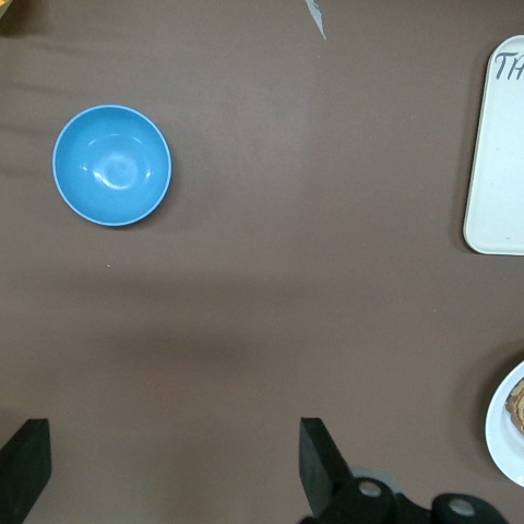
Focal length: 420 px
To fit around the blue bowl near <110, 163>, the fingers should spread 13.5 cm.
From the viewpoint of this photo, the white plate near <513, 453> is 58.8 cm away.
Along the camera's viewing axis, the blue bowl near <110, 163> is 51.8 cm out.
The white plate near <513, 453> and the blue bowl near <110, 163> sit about 67.6 cm from each other.
